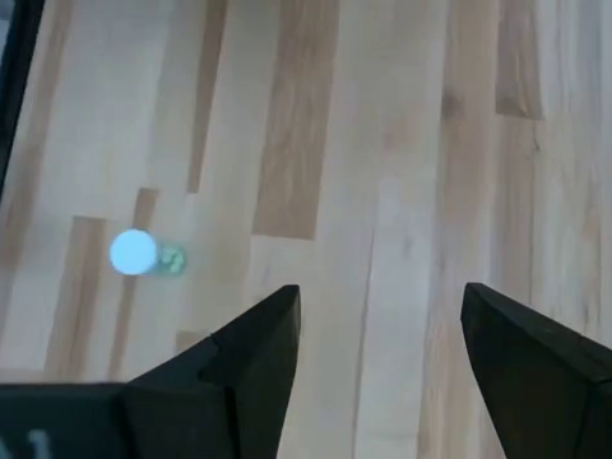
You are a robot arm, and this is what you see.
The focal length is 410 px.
How far is the spot at pixel (582, 21) from me, looking through this camera (millimetres)?
Answer: Approx. 321 millimetres
In this picture, how far from the camera is the spot at pixel (455, 26) (millimetres)?
Answer: Approx. 326 millimetres
I need to know if the spot at pixel (451, 293) is closer than 600 millimetres to the camera. Reply YES or NO.
Answer: YES
Depth to the spot at pixel (167, 263), please. Answer in millimetres.
Answer: Approx. 301 millimetres
Estimate how far from the lens the spot at pixel (203, 273) is. Answer in millimetres.
Answer: Approx. 306 millimetres
What is the Euclidean distance between the spot at pixel (451, 293) and the spot at pixel (455, 26) (millimetres)?
Answer: Approx. 217 millimetres
